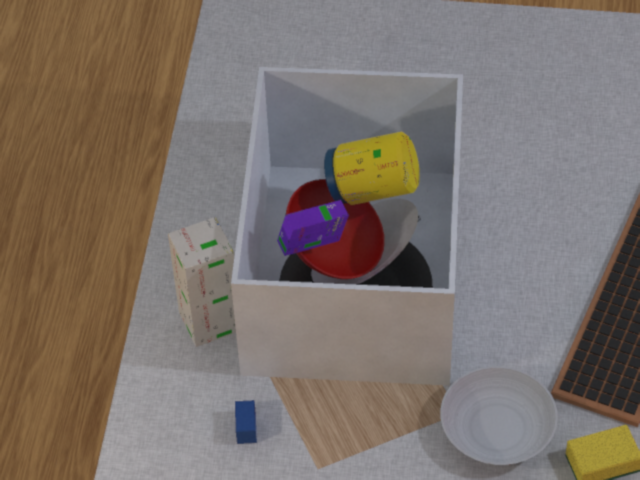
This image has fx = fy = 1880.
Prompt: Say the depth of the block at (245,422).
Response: 2.62 metres

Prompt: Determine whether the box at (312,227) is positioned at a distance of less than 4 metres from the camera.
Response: Yes

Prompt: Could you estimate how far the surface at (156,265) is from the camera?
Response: 2.83 metres

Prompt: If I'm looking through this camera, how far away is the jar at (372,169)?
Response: 2.66 metres

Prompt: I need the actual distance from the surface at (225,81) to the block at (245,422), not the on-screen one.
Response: 0.68 metres

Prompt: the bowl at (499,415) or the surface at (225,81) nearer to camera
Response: The bowl at (499,415)

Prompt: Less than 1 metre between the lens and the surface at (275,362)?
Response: No

